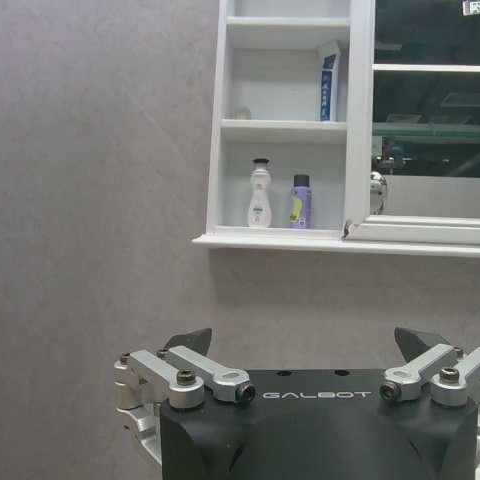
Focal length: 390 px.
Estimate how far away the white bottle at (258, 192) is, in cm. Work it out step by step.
True size ≈ 14.3 cm
Edge pixels: (258, 158), (258, 227)
Size in pixels = 227 - 158 = 69 px
Depth = focal length · true size / size in pixels = 390 · 14.3 / 69 = 80.8 cm
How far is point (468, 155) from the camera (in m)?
0.781
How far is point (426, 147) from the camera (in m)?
0.788
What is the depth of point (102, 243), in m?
0.891
